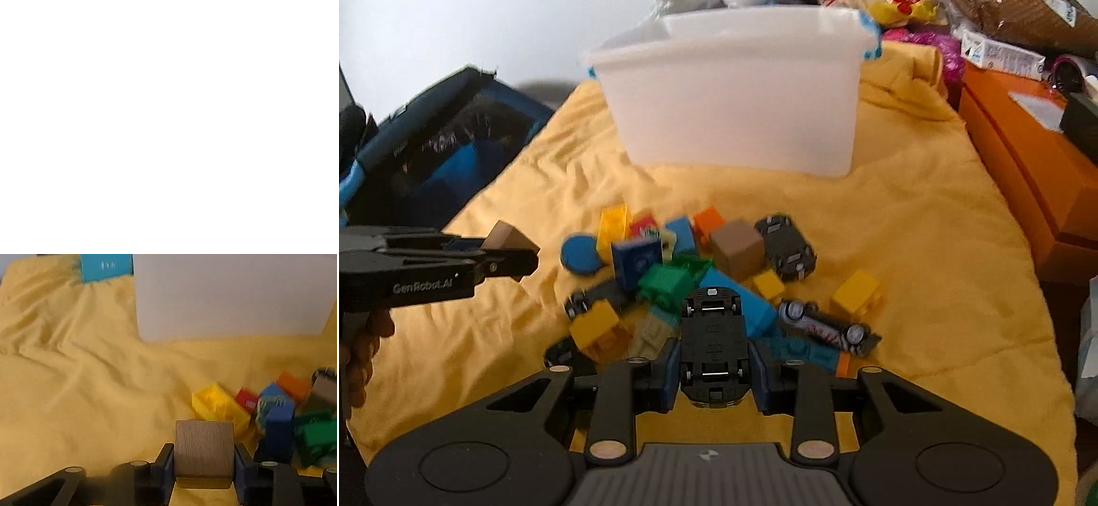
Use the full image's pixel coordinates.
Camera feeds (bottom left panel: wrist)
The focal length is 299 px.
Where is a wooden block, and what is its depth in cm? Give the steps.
Pixel: (203, 449)
Edges: (202, 488), (205, 421)
Size in the image = √((205 - 202)² + (488 - 421)²) = 67 px
Real size ≈ 3.4 cm
Depth = focal length · real size / size in the image = 299 · 3.4 / 67 = 15.2 cm
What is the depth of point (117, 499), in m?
0.077
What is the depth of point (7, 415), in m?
0.226
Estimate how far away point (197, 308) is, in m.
0.310
